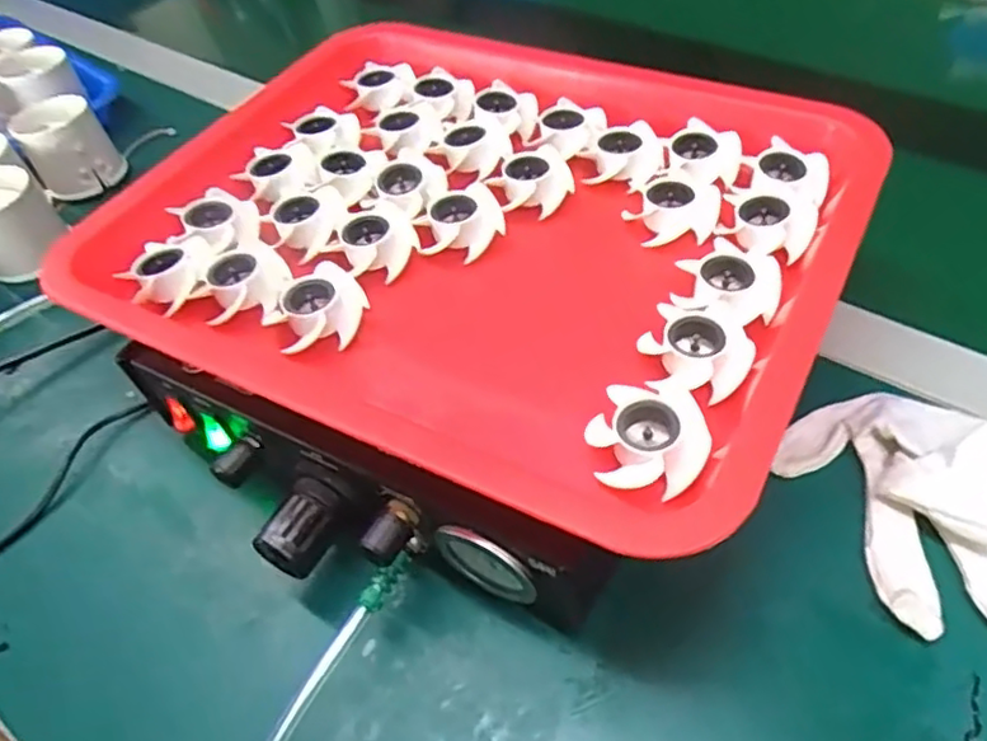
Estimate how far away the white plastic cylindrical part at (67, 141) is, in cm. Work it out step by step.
Edge pixels: (36, 102), (98, 195)
True size ≈ 7.8 cm
Apparent size = √((98 − 36)² + (195 − 102)²) = 112 px
Focal length ≈ 750 px
Distance from the camera = focal length × true size ÷ apparent size = 750 × 7.8 ÷ 112 = 52.2 cm
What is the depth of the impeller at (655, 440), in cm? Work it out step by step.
Edge pixels: (584, 439), (712, 439)
True size ≈ 4.7 cm
Apparent size = 712 − 584 = 128 px
Distance from the camera = focal length × true size ÷ apparent size = 750 × 4.7 ÷ 128 = 27.5 cm
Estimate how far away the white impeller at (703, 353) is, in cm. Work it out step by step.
Edge pixels: (657, 306), (751, 368)
True size ≈ 4.5 cm
Apparent size = √((751 − 657)² + (368 − 306)²) = 113 px
Distance from the camera = focal length × true size ÷ apparent size = 750 × 4.5 ÷ 113 = 29.9 cm
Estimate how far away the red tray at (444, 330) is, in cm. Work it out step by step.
Edge pixels: (71, 229), (759, 501)
True size ≈ 35.1 cm
Apparent size = √((759 − 71)² + (501 − 229)²) = 740 px
Distance from the camera = focal length × true size ÷ apparent size = 750 × 35.1 ÷ 740 = 35.6 cm
